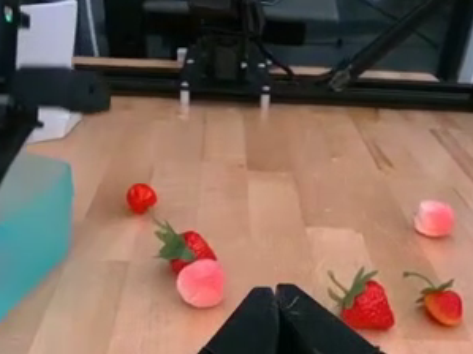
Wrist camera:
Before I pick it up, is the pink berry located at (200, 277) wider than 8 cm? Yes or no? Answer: no
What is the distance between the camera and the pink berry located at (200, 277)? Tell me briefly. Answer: Somewhere near 34.4 cm.
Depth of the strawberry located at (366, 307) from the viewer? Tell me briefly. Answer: Somewhere near 33.0 cm.
